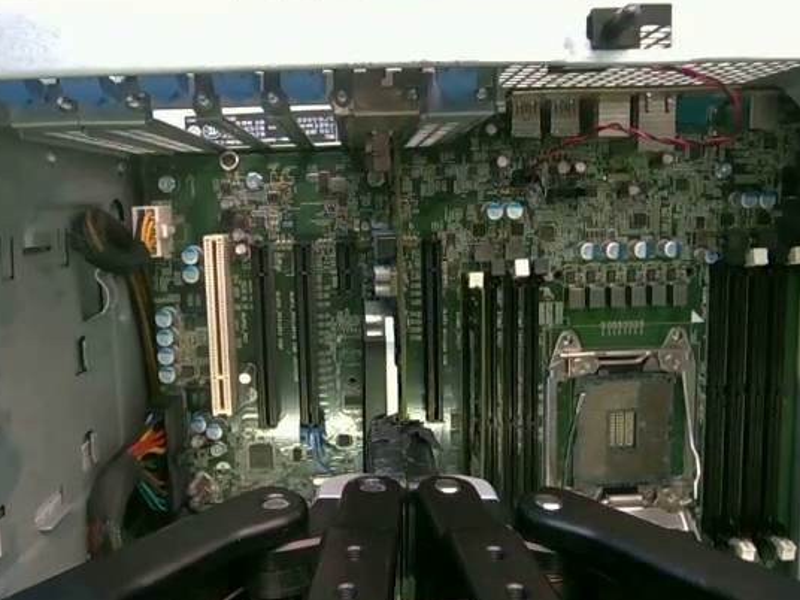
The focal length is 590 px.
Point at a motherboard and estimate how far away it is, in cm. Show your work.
Position in the image: (502, 290)
Endpoints: (156, 311), (734, 324)
Apparent size = sqrt((734 - 156)^2 + (324 - 311)^2) = 578 px
Real size: about 28.4 cm
Depth = focal length * real size / apparent size = 590 * 28.4 / 578 = 29.0 cm
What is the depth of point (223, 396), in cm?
27.8
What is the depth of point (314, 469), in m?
0.29
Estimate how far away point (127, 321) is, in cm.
27.4
